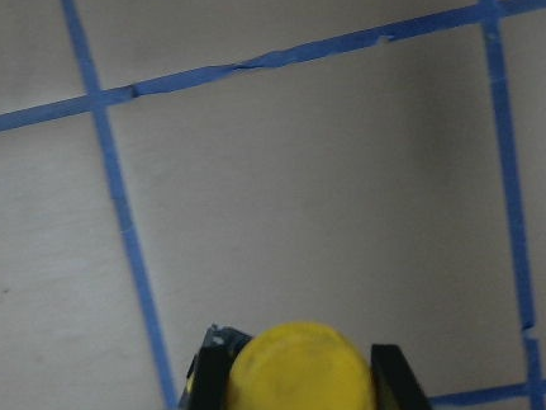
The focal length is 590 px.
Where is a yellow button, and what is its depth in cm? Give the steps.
Position in the image: (300, 396)
Endpoints: (228, 397), (374, 397)
Span in pixels = 374 - 228 = 146 px
Real span: about 3.5 cm
Distance from the camera = focal length * real span / span in pixels = 590 * 3.5 / 146 = 14.1 cm
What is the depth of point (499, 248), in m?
0.364
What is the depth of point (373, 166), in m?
0.360
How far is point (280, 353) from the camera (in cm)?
14.0
